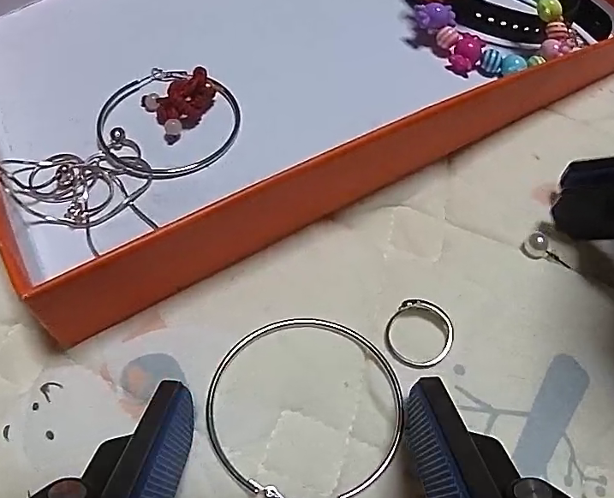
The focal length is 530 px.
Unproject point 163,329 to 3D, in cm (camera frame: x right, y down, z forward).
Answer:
(-3.8, 2.1, 13.4)

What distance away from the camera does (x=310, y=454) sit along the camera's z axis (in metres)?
0.118

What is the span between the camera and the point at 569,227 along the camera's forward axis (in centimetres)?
15.2

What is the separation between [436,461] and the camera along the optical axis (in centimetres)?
9.4

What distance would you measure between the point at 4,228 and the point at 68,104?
0.075 metres

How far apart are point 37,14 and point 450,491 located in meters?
0.249

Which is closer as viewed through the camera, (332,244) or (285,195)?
(285,195)

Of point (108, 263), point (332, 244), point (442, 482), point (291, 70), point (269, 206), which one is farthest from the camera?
point (291, 70)

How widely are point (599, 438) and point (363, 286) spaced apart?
0.079 meters

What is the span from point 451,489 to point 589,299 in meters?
0.091

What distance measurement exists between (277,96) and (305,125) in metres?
0.017

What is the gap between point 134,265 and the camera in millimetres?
118

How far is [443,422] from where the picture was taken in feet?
0.327

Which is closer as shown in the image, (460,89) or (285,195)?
(285,195)

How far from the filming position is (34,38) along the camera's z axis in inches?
7.78

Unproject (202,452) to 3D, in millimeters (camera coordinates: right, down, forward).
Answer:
(-24, 48, 116)

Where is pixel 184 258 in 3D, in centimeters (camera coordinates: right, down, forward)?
(-3.0, 0.2, 12.8)

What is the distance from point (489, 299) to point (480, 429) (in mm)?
39

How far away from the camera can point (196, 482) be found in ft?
0.365

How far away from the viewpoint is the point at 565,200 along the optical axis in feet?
0.486

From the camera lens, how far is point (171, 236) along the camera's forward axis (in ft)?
0.387

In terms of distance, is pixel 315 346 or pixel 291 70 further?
pixel 291 70

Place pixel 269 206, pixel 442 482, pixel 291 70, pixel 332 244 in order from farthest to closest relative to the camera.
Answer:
1. pixel 291 70
2. pixel 332 244
3. pixel 269 206
4. pixel 442 482
